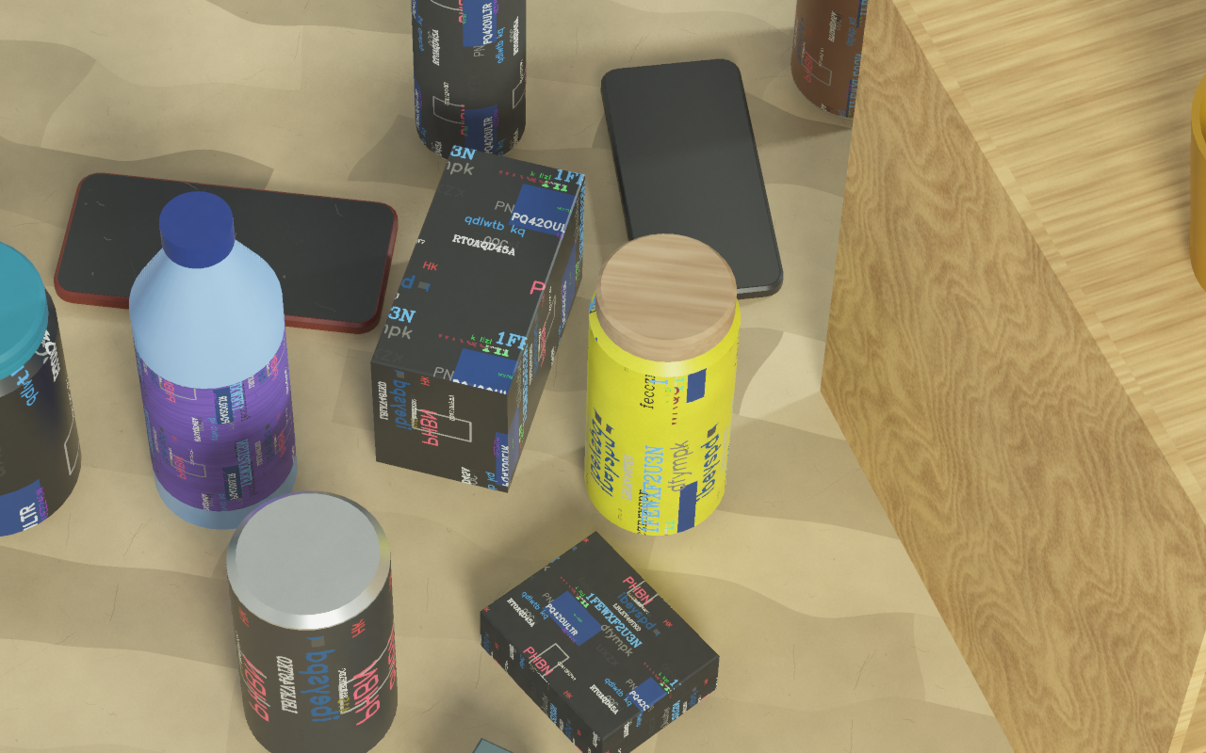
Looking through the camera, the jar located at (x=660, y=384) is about 1.5 m away.
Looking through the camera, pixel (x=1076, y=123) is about 1.4 m away.
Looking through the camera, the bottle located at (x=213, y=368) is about 1.5 m away.
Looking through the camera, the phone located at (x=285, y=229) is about 1.7 m away.
